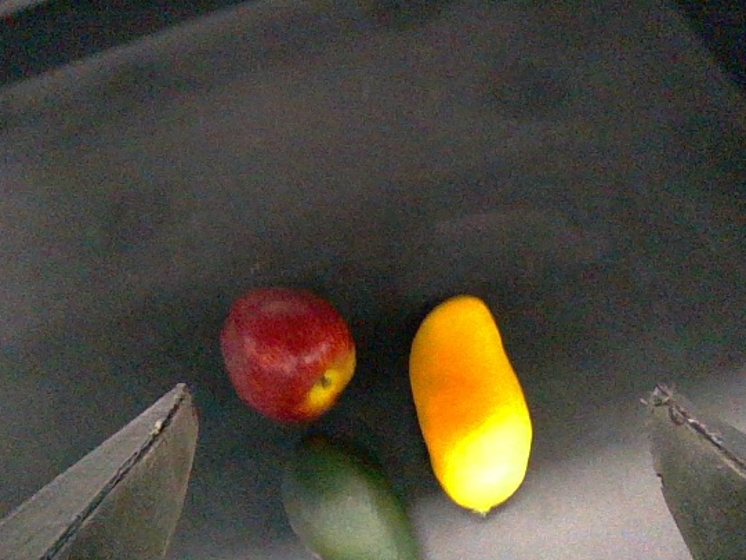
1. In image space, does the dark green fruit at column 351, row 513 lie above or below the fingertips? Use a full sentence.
The dark green fruit at column 351, row 513 appears below the fingertips in the shot.
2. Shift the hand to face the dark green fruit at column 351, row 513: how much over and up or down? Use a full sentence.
For a straight-on approach to the dark green fruit at column 351, row 513, shift the end effector 1.4 centimetres to the left and 15.6 centimetres down.
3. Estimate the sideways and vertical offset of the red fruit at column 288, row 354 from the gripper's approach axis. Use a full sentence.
To line the gripper up with the red fruit at column 288, row 354 in its own frame, it should move 4.6 centimetres to the left and 10.3 centimetres down.
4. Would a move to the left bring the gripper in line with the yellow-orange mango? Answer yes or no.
No
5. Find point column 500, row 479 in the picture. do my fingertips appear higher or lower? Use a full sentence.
The fingertips are higher in the picture.
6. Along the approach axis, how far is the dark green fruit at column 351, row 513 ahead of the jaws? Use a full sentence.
Only counting the approach direction, the dark green fruit at column 351, row 513 is forward of the fingertip plane by 9.1 centimetres.
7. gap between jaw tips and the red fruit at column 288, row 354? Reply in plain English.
Distance from the fingertips to the red fruit at column 288, row 354: 18.3 centimetres.
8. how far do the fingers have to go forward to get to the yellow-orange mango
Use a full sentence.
The forward offset of the yellow-orange mango from the gripper's fingertips along the tool axis is 12.2 centimetres.
